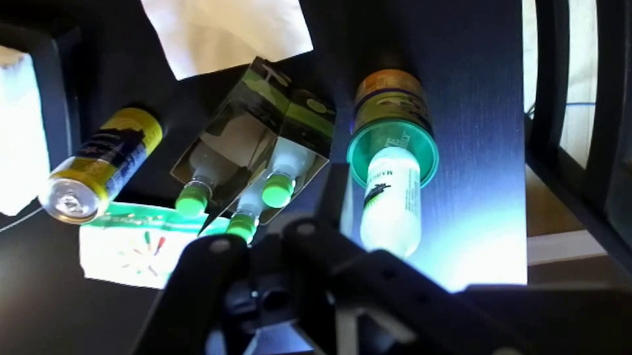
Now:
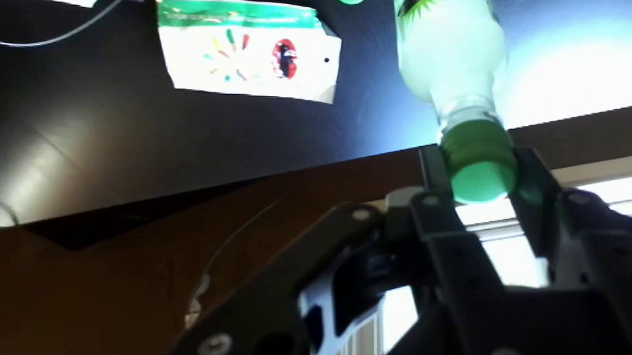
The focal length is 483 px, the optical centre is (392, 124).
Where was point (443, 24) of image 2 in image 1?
hidden
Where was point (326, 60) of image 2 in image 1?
hidden
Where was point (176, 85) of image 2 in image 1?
[86, 275]
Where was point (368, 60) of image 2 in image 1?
hidden
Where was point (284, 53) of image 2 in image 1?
hidden
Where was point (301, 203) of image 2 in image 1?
out of view
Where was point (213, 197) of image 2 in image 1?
out of view
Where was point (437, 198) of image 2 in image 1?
on the gripper
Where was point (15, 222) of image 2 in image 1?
out of view
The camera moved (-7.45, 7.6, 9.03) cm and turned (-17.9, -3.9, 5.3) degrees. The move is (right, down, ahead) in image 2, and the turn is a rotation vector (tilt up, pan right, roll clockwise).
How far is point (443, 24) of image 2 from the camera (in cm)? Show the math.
In image 1: hidden, so can't triangulate
Estimated depth ≈ 20.0 cm
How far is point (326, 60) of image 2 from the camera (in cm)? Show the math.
In image 1: hidden, so can't triangulate
Estimated depth ≈ 63.5 cm
